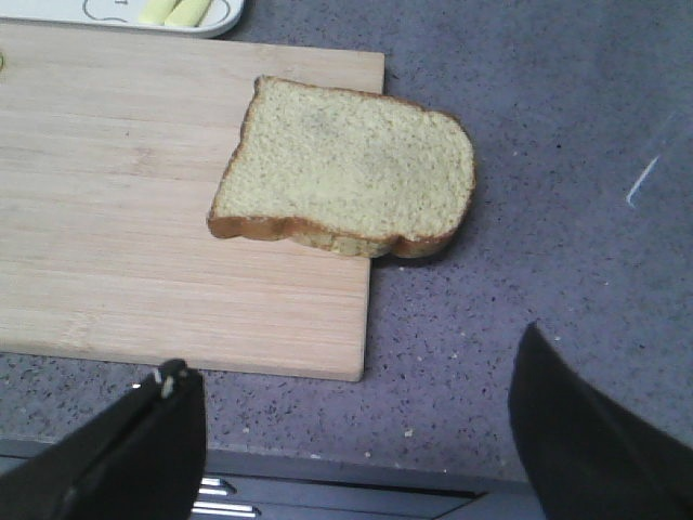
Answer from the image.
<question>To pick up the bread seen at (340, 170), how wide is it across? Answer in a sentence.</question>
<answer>Width-wise, the bread seen at (340, 170) comes in at 13.8 centimeters.</answer>
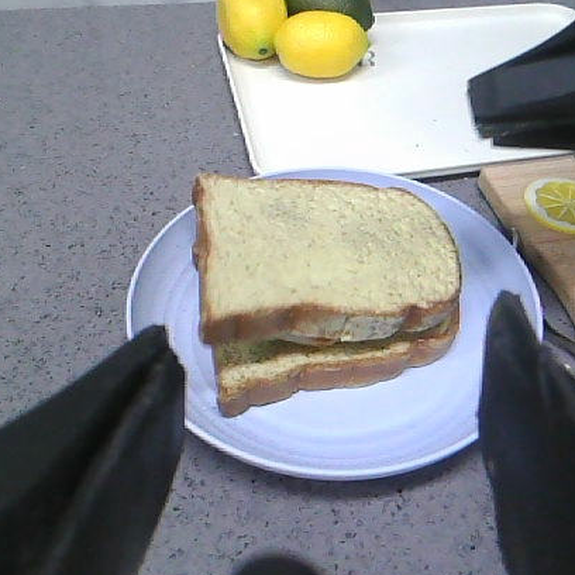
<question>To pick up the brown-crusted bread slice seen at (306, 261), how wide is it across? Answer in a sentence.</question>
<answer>Width-wise, the brown-crusted bread slice seen at (306, 261) comes in at 14.0 centimeters.</answer>
